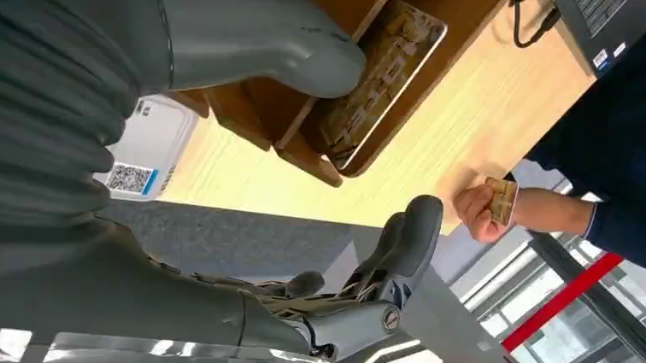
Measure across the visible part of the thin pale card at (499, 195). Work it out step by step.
True span: about 5.7 cm
Endpoints: (494, 221), (502, 180)
Span in pixels = sqrt((502 - 494)^2 + (221 - 180)^2) = 42 px
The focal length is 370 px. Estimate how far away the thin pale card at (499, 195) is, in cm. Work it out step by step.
Depth = focal length * true span / span in pixels = 370 * 5.7 / 42 = 50.2 cm
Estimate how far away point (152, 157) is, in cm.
22.3
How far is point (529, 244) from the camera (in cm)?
346.7
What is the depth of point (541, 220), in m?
0.610
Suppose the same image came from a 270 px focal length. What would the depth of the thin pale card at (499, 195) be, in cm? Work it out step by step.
Depth = focal length * true span / span in pixels = 270 * 5.7 / 42 = 36.6 cm
